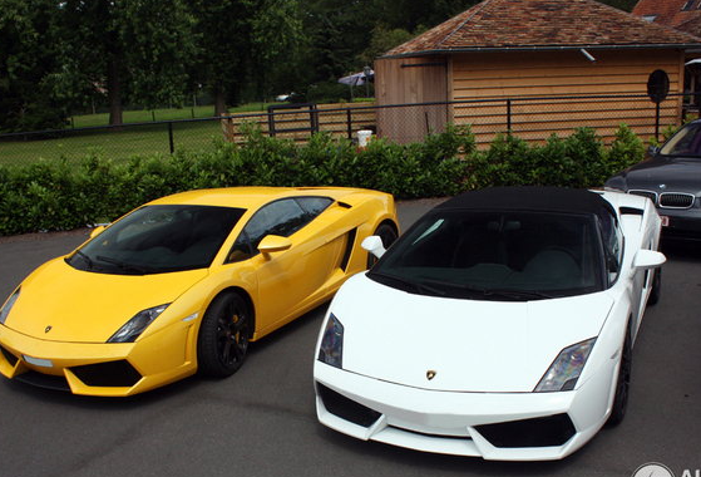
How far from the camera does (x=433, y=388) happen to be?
327 cm

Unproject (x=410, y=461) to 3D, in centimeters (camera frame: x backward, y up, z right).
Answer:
(-351, -122, 33)

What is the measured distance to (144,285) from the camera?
4.57 m

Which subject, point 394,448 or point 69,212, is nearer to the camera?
point 394,448

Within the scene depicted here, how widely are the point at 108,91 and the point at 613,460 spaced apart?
4110 cm

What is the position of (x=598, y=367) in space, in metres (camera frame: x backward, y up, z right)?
(-3.36, -0.67, 1.29)

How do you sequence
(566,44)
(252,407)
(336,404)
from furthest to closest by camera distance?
(566,44) > (252,407) > (336,404)

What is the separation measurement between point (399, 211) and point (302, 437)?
7.78 metres

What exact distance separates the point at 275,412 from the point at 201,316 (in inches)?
33.9

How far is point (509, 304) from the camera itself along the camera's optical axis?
378cm

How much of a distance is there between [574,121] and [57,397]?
15.7 meters

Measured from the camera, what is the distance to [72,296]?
15.1 ft

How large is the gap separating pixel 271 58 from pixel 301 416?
42.3m

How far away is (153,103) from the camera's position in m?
37.7

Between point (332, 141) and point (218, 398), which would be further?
point (332, 141)

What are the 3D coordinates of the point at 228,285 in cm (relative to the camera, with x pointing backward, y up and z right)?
(-474, -35, -90)

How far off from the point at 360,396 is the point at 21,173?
9610 millimetres

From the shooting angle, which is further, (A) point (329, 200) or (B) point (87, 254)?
(A) point (329, 200)

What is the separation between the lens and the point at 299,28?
147 ft

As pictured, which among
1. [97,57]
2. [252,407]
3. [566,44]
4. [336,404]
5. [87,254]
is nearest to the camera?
[336,404]

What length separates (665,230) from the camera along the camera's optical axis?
738cm

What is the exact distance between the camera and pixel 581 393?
3220mm

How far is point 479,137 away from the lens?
16870 mm
